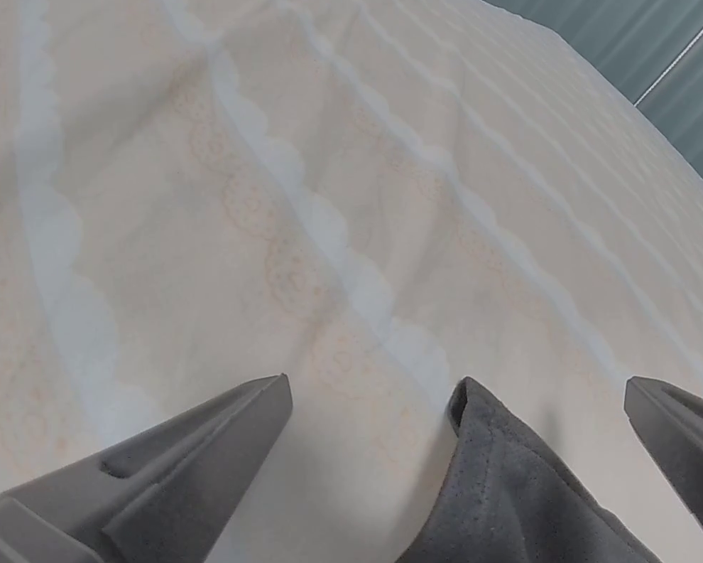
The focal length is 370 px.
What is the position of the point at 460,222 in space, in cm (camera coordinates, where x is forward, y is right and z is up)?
(15.7, 4.8, 2.6)

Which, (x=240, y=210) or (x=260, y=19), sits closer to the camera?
(x=240, y=210)

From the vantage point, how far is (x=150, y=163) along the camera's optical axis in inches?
4.47

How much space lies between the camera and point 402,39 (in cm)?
25.0

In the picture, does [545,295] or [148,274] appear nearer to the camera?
[148,274]

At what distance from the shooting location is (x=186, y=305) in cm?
9.8

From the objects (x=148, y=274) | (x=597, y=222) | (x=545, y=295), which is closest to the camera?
(x=148, y=274)

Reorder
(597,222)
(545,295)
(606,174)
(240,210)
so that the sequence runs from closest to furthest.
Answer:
(240,210) → (545,295) → (597,222) → (606,174)

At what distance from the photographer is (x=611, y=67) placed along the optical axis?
94.1cm

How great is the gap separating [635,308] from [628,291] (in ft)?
0.042

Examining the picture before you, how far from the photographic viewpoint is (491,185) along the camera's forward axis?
0.183 m

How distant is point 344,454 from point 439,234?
3.60 inches

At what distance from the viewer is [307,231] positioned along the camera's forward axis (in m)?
0.124

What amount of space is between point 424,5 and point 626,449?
0.443 metres

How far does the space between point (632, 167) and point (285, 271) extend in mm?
423

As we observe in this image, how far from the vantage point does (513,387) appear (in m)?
0.120

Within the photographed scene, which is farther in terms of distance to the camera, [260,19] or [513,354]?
[260,19]

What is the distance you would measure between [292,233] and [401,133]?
0.091 metres

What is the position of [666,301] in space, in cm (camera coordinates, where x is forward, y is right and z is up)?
(19.7, 21.4, -2.4)

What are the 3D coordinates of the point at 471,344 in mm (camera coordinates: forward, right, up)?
(124, 40, -23)

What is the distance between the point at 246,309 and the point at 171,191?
0.146 feet

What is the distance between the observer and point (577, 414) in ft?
0.402

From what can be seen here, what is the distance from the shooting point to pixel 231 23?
0.172m
